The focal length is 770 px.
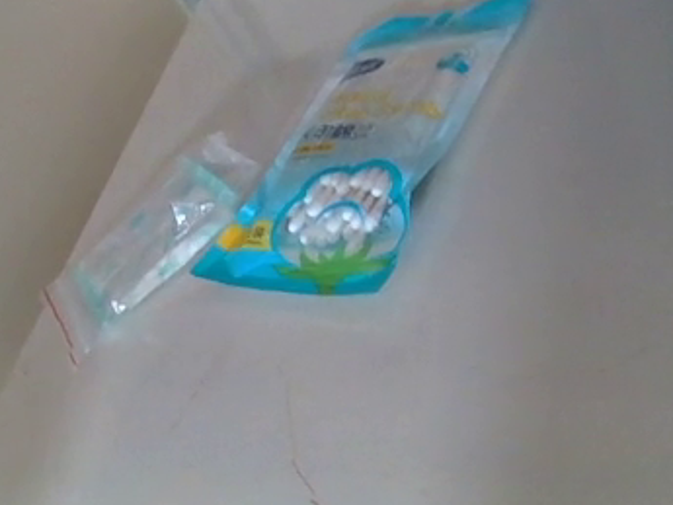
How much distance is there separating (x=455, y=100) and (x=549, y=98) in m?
0.037

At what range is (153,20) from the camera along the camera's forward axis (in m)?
0.590

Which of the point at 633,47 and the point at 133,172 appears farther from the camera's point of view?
the point at 133,172

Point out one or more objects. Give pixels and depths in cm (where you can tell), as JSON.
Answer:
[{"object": "clear plastic packet", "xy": [157, 234]}, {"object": "printed blue packet", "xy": [359, 168], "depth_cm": 31.1}]

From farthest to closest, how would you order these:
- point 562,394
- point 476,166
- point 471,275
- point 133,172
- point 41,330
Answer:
point 133,172, point 41,330, point 476,166, point 471,275, point 562,394

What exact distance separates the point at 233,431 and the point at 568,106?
0.576 ft

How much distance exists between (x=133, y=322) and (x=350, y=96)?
0.470 feet

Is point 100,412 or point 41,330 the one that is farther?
point 41,330

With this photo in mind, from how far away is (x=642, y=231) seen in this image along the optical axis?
24.7 centimetres

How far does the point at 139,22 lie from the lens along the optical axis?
0.575 metres

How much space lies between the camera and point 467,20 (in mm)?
366

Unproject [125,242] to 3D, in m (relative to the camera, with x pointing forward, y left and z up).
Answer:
(0.379, 0.106, 0.005)

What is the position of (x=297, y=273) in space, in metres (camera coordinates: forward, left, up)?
(0.295, 0.015, -0.008)

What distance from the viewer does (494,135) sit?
0.310 metres

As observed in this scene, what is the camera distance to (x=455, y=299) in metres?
0.264

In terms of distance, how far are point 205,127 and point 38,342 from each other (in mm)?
151

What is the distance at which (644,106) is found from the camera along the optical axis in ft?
0.925

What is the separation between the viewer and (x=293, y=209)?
31.4 centimetres
